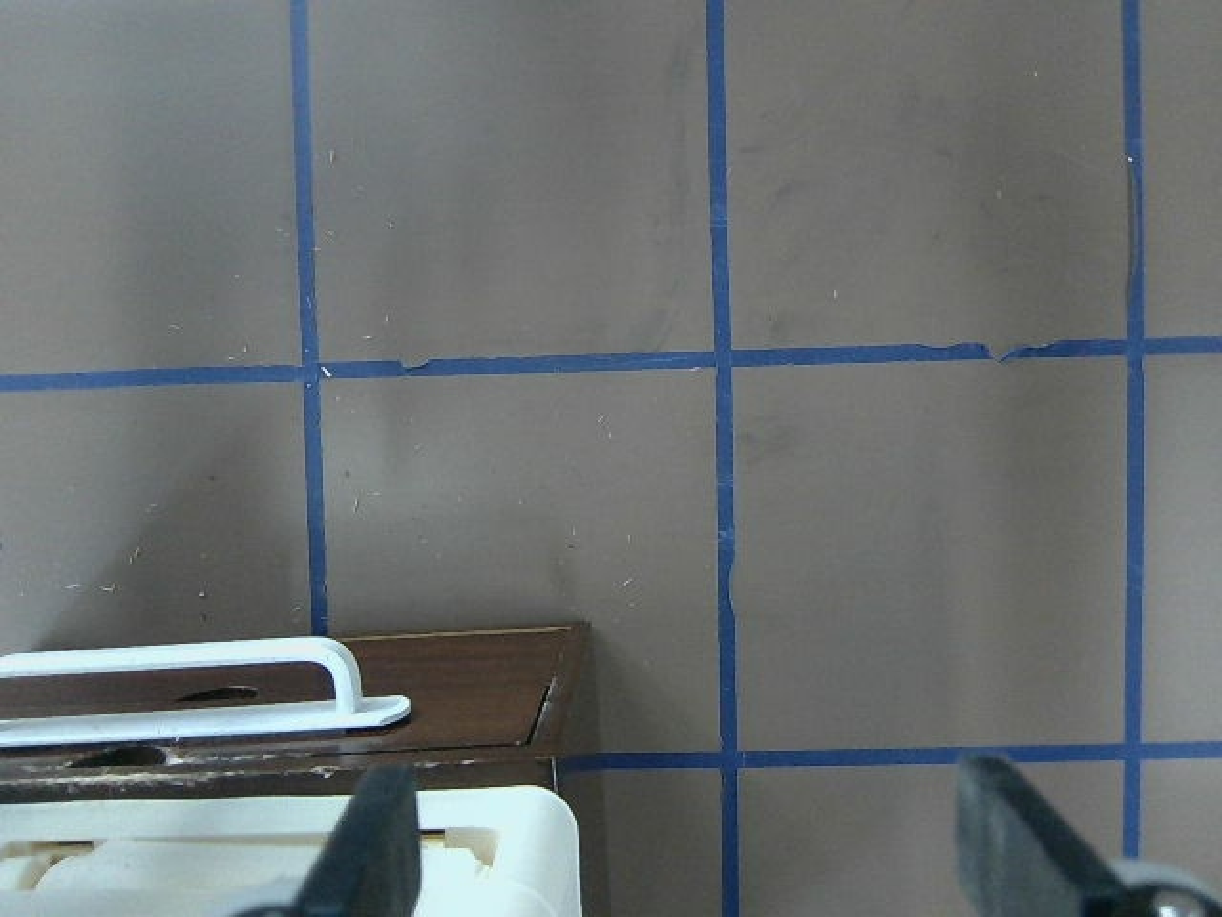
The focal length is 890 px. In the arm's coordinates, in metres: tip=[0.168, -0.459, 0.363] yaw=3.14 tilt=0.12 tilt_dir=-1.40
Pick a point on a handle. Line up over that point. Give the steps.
Handle: at (354, 711)
Spot straight below the gripper: (655, 569)
Gap right in the image ≈ -0.134 m
Gap up in the image ≈ -0.044 m
Image right, in the arm's axes = (cos(yaw), sin(yaw)) = (cos(3.14), sin(3.14)) = (-1.000, 0.002)
Image up, in the arm's axes = (-sin(yaw), cos(yaw)) = (-0.002, -1.000)
Move = gap right × image right + gap up × image up = -0.134 × (-1.000, 0.002) + (-0.044) × (-0.002, -1.000) = (0.134, 0.044) m
Target = tip + move = (0.168, -0.459) + (0.134, 0.044) = (0.302, -0.415) m
Length of the move = √(0.134² + 0.044²) = 0.141 m
Lined up already (within 0.02 m)? 0.141 ≥ 0.02, so no
